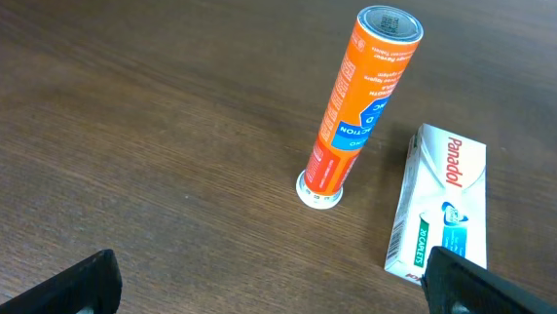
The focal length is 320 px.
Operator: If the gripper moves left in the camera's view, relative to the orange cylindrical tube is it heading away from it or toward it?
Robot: Away from it.
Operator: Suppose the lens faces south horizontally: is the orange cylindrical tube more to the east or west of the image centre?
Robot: West.
